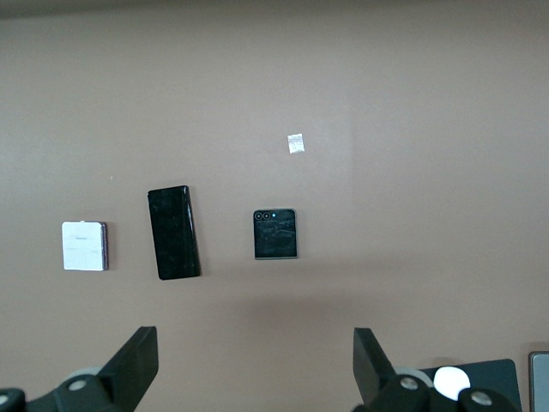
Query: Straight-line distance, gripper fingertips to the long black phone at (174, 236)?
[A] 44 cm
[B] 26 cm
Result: A
